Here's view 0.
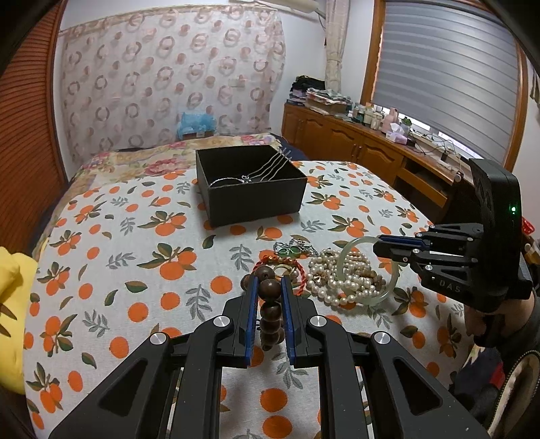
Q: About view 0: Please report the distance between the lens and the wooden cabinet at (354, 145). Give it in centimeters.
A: 142.0
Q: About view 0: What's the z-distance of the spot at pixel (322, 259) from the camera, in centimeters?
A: 23.2
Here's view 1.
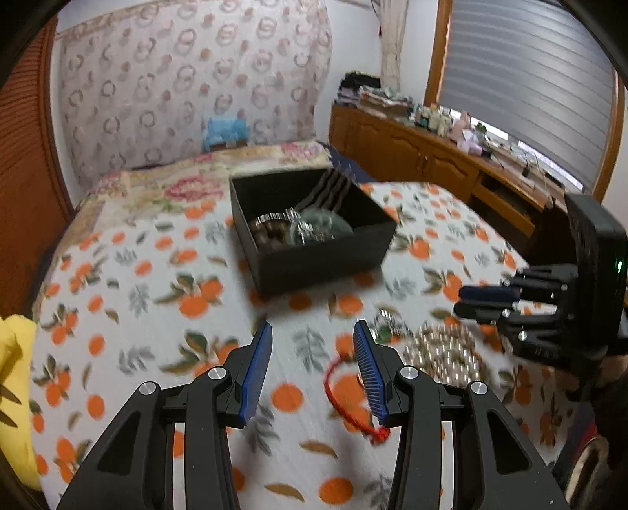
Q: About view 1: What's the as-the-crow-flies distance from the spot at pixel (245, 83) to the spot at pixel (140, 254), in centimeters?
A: 197.6
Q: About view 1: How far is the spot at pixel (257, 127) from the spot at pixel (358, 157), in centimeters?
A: 90.6
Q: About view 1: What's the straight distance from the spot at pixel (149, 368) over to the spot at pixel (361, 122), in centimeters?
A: 206.6
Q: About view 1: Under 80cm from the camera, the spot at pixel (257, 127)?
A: no
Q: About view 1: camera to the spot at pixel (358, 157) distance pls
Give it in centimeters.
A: 186.8
